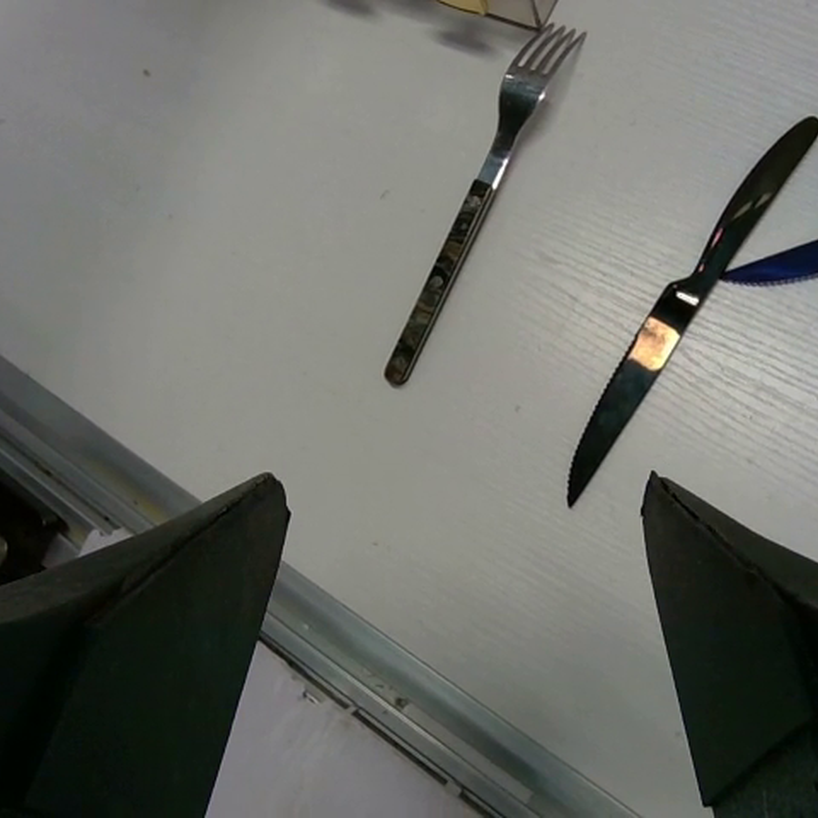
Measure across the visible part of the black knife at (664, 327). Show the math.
Real size ≈ 20.0 cm
Endpoints: (571, 469), (801, 121)
Size in pixels = √((801 - 571)² + (469 - 121)²) = 417 px
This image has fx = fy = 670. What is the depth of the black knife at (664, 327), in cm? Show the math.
Distance from the camera = focal length · real size / size in pixels = 670 · 20.0 / 417 = 32.1 cm
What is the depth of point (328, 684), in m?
0.351
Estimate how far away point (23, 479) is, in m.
0.416
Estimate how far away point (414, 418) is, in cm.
35.2
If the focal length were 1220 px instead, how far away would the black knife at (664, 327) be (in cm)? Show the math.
Distance from the camera = focal length · real size / size in pixels = 1220 · 20.0 / 417 = 58.5 cm
